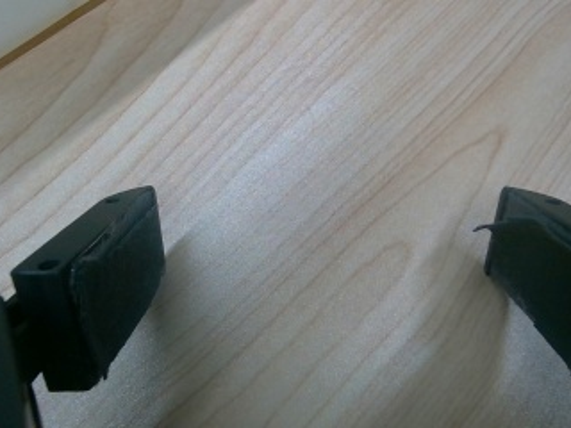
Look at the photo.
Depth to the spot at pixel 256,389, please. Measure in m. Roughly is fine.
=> The depth is 0.09 metres.
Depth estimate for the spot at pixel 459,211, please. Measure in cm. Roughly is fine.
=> Around 10 centimetres.
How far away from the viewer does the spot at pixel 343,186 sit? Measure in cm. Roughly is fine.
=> Depth: 11 centimetres.
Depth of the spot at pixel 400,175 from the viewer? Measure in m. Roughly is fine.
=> Depth: 0.11 metres.
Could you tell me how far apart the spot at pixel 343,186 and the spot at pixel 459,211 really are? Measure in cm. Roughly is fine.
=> 3 centimetres or so.
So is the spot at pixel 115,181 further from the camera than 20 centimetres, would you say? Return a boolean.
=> false
